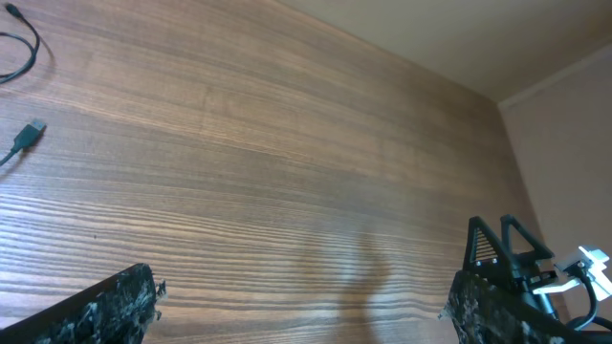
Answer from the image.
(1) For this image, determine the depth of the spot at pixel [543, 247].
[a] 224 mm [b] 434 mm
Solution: [b]
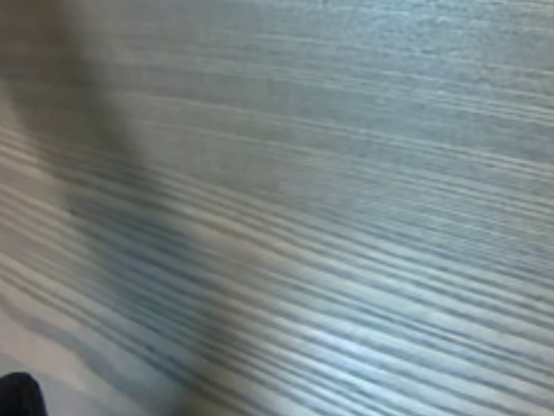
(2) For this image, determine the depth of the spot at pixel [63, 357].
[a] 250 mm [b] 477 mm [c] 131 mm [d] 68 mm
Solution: [b]
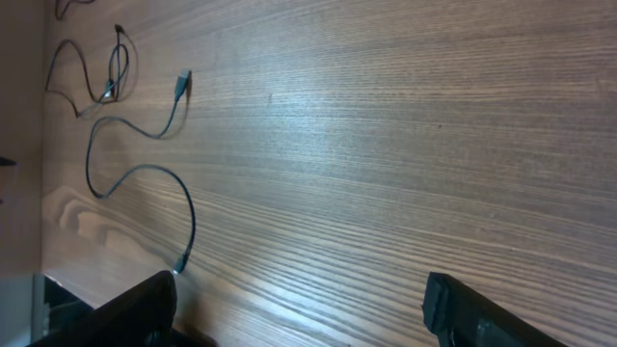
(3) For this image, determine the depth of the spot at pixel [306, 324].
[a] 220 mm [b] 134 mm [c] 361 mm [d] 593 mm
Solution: [c]
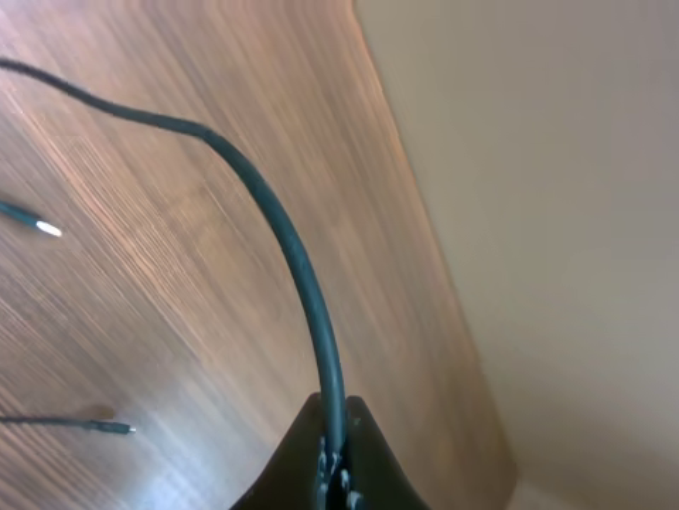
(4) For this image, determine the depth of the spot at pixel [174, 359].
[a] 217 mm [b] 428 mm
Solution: [b]
